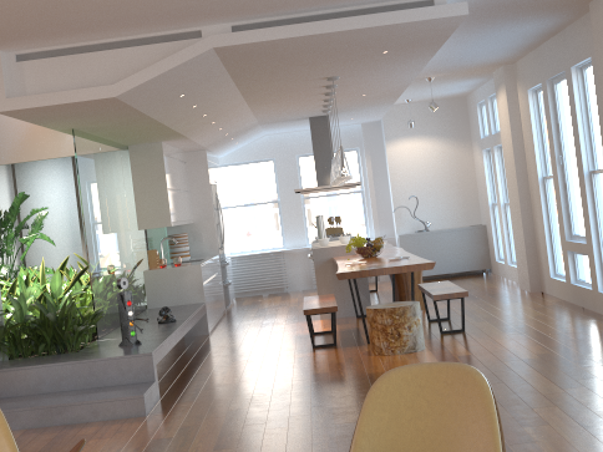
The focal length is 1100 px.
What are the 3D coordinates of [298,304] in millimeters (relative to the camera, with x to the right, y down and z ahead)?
(-49, 1077, 15243)

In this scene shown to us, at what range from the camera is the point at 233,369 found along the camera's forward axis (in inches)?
378

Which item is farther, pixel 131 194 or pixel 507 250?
pixel 507 250

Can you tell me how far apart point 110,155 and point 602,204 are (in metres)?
4.90

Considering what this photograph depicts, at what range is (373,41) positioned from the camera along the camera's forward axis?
335 inches

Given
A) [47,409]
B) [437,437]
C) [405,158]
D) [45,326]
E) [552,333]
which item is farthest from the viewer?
[405,158]

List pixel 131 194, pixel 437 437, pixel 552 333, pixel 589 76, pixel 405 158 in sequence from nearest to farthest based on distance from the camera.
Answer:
pixel 437 437, pixel 552 333, pixel 589 76, pixel 131 194, pixel 405 158

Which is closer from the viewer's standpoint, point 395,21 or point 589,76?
point 395,21

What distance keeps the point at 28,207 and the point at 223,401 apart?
617cm

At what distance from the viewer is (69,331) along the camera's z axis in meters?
8.78

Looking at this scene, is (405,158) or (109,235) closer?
(109,235)

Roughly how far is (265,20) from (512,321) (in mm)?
4334

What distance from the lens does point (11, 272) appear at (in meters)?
12.2

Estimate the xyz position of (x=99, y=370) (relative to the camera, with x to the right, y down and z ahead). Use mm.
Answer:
(-1536, 1096, 8320)

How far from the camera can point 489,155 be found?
53.2 feet

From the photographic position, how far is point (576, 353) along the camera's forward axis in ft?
27.7

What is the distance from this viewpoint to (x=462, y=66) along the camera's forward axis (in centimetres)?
1279

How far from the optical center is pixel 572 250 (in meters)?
11.4

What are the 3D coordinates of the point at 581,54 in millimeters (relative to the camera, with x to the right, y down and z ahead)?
(2513, -1552, 10117)

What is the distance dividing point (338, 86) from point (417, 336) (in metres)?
3.20

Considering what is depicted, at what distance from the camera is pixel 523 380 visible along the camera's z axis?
24.7 ft

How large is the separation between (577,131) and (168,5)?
504 centimetres

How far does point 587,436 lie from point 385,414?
2.26 meters
